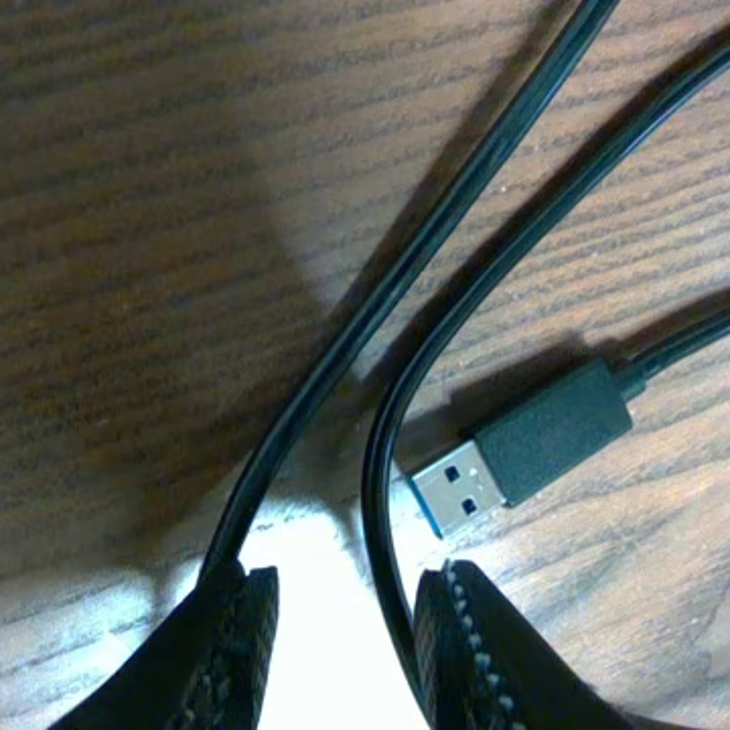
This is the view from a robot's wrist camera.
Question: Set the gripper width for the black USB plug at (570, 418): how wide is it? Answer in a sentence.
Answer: To grasp the black USB plug at (570, 418), the gripper must open about 1.5 centimeters.

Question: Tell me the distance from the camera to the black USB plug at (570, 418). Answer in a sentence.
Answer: The black USB plug at (570, 418) is at a depth of 11.2 centimeters.

